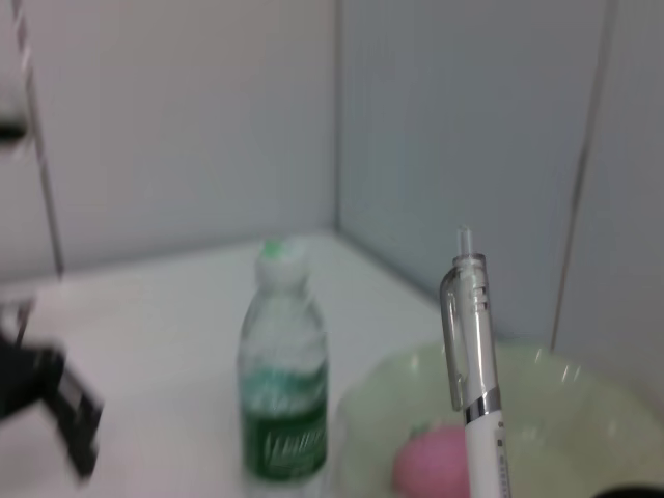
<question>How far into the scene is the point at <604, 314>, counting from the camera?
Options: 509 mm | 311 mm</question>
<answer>509 mm</answer>
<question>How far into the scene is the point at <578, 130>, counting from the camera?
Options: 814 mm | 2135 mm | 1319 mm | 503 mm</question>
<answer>503 mm</answer>
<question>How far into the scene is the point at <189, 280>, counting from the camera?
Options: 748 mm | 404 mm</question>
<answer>748 mm</answer>
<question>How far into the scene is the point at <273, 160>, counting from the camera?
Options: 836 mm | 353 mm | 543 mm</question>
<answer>836 mm</answer>
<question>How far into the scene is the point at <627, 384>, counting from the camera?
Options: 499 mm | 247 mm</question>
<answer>499 mm</answer>
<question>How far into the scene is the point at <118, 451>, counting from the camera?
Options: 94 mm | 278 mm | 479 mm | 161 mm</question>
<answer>479 mm</answer>
